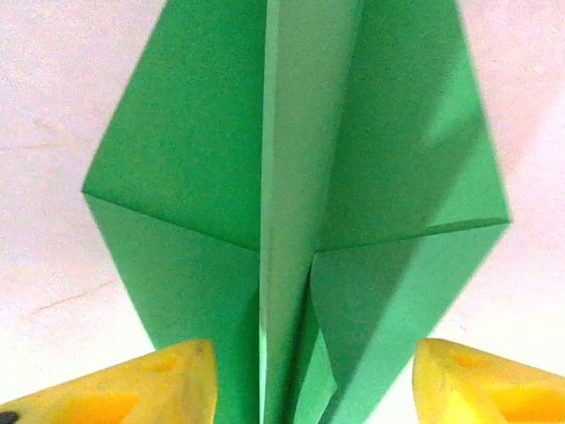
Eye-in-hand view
How should I move, left or right, to get my gripper in line with the slim bright-green paper plane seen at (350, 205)?
right
Vertically, in the gripper's view, how far is the slim bright-green paper plane from the jaws' center line, in cm?
1.3 up
how much further does the gripper need to advance to be level with the slim bright-green paper plane
Use cm. Leave out the unit.
4.6
